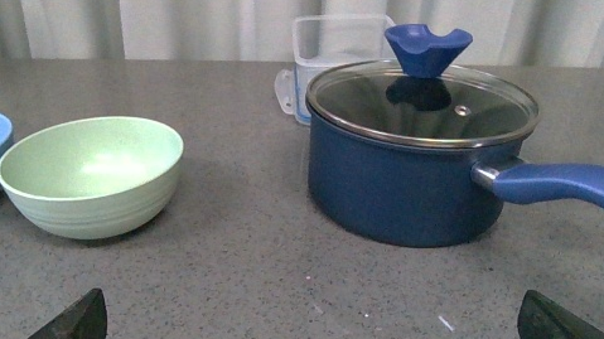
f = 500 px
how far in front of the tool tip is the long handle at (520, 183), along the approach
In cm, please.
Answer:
18.1 cm
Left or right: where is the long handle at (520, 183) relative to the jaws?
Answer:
right
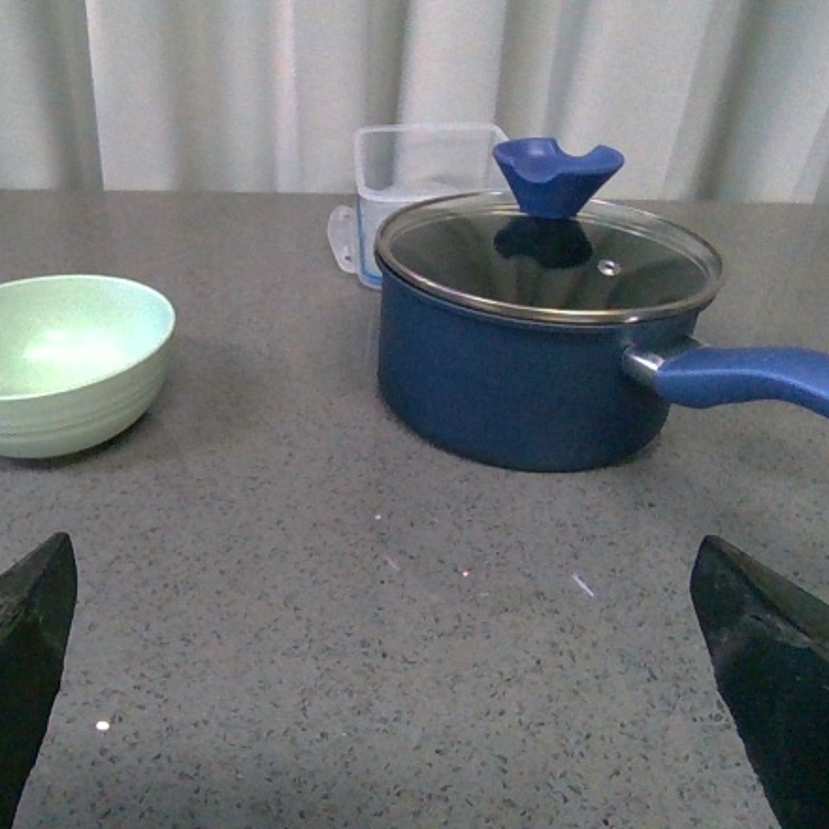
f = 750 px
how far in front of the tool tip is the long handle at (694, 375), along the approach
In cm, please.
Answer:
18.1 cm
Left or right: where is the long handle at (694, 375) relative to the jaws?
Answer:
right
